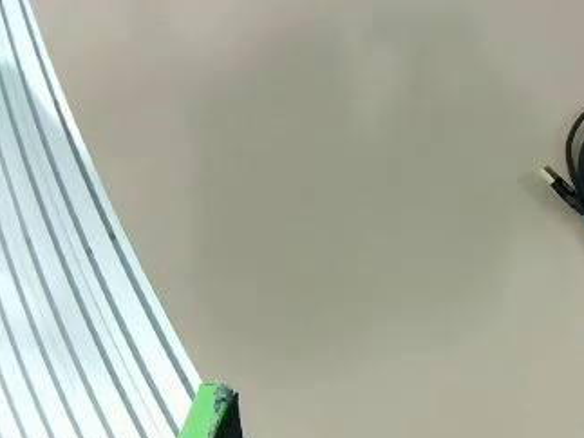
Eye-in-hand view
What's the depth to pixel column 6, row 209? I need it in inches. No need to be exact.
I'd say 28 inches.
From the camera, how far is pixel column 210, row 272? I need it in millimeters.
Maybe 454 millimeters.
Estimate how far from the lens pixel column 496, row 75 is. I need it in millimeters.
I'd estimate 468 millimeters.
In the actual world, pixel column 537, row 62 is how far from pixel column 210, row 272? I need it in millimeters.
Best guess: 291 millimeters.
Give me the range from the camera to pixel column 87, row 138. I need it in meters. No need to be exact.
Depth: 0.52 meters.
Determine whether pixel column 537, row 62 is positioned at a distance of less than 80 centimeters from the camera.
yes
